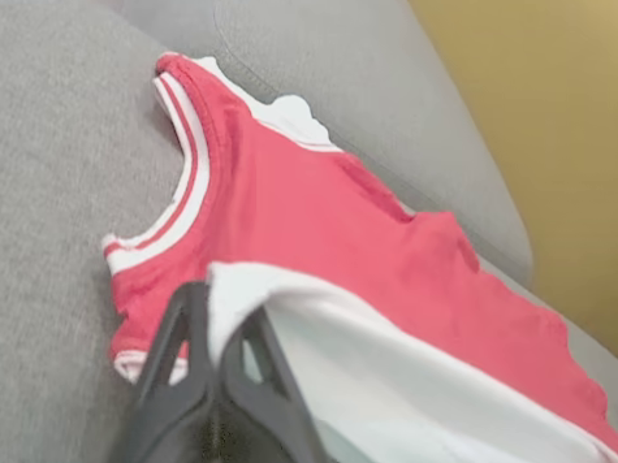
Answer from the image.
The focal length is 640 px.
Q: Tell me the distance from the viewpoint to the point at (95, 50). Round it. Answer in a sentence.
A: The depth of the point at (95, 50) is 35 centimetres.
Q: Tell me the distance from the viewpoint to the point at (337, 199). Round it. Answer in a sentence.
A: The depth of the point at (337, 199) is 41 centimetres.
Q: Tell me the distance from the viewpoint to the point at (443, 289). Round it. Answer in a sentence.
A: The depth of the point at (443, 289) is 43 centimetres.
